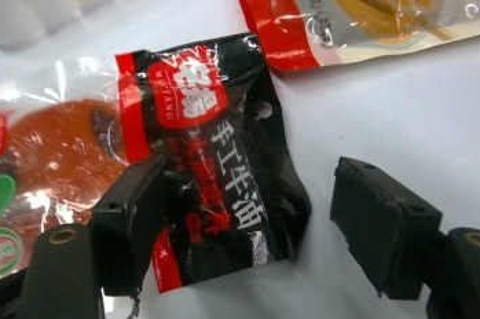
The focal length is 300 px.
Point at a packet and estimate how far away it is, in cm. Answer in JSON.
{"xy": [318, 33], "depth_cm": 13.0}
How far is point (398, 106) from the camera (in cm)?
12.5
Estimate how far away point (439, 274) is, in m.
0.058
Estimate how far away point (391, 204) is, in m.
0.065
